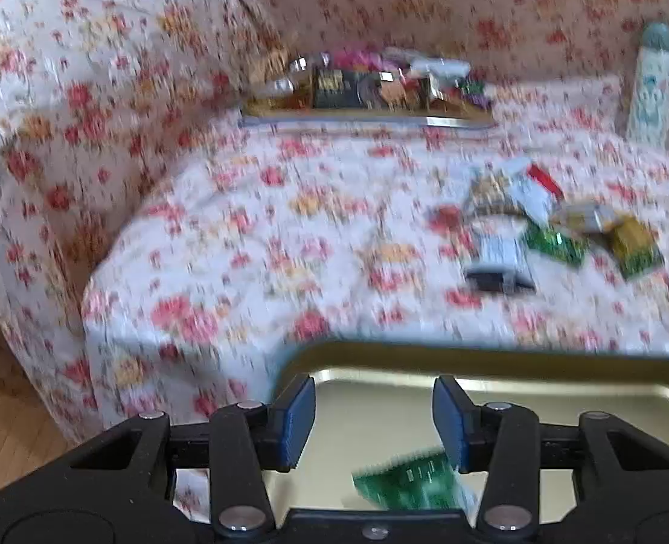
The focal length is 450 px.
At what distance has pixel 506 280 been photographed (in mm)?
305

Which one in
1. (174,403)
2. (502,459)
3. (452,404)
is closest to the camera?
(502,459)

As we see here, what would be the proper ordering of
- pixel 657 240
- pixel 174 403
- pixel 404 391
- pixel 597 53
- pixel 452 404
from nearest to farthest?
pixel 452 404 < pixel 404 391 < pixel 174 403 < pixel 657 240 < pixel 597 53

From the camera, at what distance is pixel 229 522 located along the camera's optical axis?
0.059 metres

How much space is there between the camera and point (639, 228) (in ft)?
1.085

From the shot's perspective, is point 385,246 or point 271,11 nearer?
point 385,246

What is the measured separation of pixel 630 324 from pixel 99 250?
48.4 cm

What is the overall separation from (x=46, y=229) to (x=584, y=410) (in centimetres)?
44.8

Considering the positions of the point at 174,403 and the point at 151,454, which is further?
the point at 174,403

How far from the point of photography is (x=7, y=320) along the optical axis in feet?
1.064

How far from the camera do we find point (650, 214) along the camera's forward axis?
0.390 metres

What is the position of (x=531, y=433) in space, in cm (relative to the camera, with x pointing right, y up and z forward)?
(4.0, -3.4, 8.3)

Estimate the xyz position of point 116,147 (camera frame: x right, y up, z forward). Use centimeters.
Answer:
(-21.5, 12.2, 39.4)

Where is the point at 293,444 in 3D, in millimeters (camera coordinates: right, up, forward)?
(-11, -42, 104)

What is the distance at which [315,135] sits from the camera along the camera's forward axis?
1.650ft

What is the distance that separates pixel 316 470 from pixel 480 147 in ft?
1.271

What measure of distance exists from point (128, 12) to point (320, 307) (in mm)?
374

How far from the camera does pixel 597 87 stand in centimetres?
56.7

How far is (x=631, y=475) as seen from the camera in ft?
0.195

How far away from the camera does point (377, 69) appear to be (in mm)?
549

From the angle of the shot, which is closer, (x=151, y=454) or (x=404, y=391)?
(x=151, y=454)

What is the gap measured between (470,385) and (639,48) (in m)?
0.612

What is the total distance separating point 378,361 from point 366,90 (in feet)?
1.099
